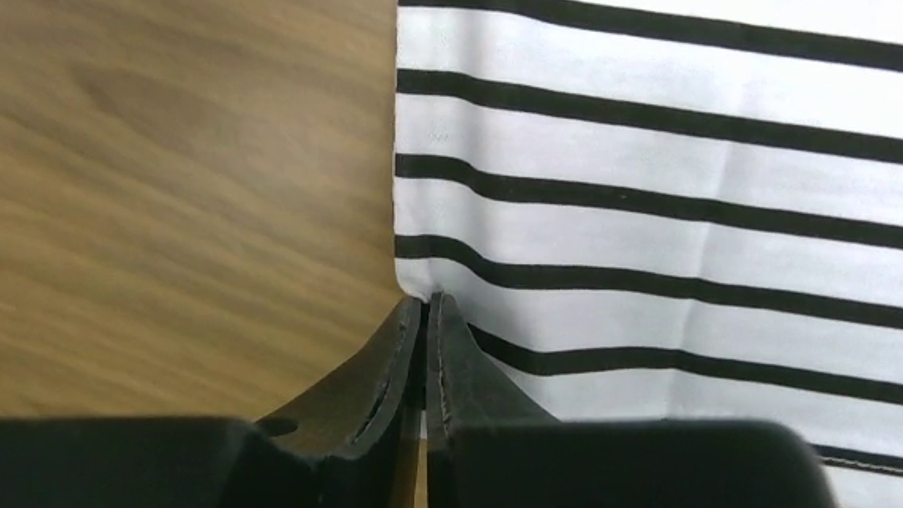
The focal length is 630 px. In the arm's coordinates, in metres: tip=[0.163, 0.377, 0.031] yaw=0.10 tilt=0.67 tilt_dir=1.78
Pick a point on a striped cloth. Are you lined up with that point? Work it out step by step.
Striped cloth: pixel (672, 182)
Where the gripper would land if it went straight down: (429, 305)
Gap right in the picture ≈ 0.055 m
Gap up in the picture ≈ 0.030 m
Picture right, in the arm's axes = (cos(yaw), sin(yaw)) = (cos(0.10), sin(0.10)) = (0.995, 0.100)
Picture up, in the arm's axes = (-sin(yaw), cos(yaw)) = (-0.100, 0.995)
Move = gap right × picture right + gap up × picture up = 0.055 × (0.995, 0.100) + 0.030 × (-0.100, 0.995) = (0.052, 0.035) m
Target = tip + move = (0.163, 0.377) + (0.052, 0.035) = (0.215, 0.412) m
Length of the move = √(0.052² + 0.035²) = 0.063 m
Lined up (within 0.02 m)? 0.063 ≥ 0.02, so no
